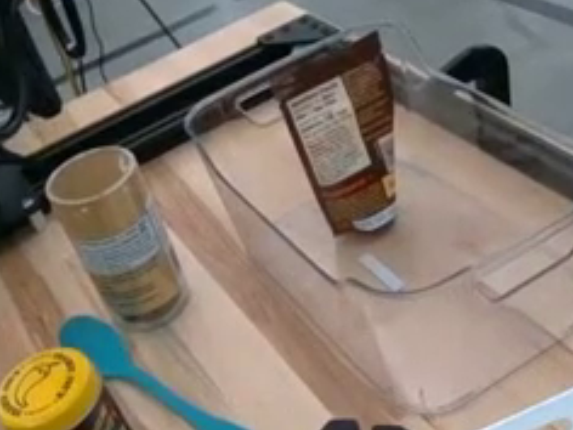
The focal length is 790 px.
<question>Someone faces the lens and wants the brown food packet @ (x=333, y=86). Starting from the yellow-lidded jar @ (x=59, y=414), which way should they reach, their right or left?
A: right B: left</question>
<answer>B</answer>
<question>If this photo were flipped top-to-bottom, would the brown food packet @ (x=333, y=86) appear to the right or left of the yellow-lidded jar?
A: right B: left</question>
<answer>A</answer>
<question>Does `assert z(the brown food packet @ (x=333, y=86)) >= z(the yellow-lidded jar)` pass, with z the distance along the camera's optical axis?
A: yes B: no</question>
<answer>A</answer>
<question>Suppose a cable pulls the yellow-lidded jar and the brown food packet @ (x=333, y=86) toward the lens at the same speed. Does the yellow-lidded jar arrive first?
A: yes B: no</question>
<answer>A</answer>
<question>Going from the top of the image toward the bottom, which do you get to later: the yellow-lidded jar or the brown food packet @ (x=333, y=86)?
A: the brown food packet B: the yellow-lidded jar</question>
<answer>B</answer>
